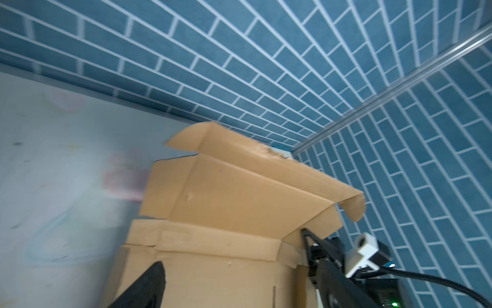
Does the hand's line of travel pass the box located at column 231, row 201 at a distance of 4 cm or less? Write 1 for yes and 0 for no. 0
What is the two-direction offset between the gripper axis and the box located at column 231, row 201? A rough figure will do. left 1 cm / down 9 cm
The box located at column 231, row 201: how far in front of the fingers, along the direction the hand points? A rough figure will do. 17 cm
